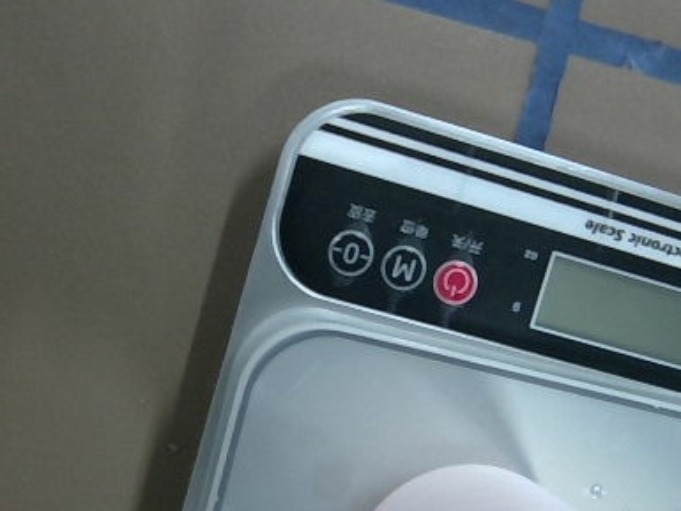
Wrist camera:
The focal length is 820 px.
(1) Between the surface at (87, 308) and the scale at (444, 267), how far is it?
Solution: About 97 millimetres, straight-line.
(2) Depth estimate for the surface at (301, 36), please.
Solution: 227 millimetres or so.
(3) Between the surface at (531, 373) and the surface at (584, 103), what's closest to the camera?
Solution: The surface at (531, 373), it seems.
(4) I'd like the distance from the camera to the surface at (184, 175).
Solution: Its depth is about 224 millimetres.
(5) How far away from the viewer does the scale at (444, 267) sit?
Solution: Roughly 217 millimetres from the viewpoint.
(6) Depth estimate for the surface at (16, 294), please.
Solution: Around 218 millimetres.
